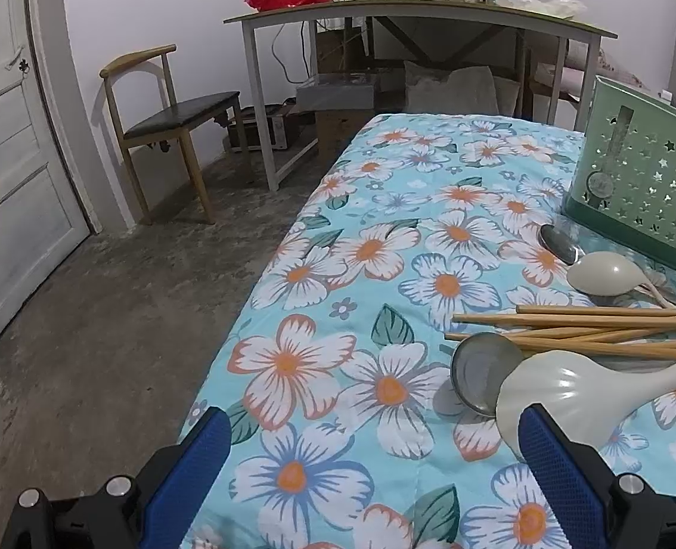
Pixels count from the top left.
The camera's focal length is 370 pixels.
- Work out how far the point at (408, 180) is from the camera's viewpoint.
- 36.7 centimetres.
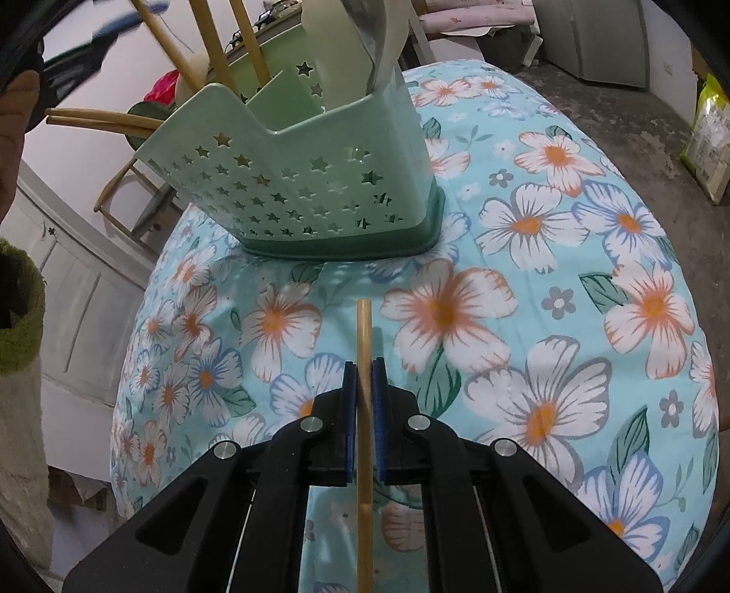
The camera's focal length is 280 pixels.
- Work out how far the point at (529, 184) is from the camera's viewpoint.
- 14.6 centimetres.
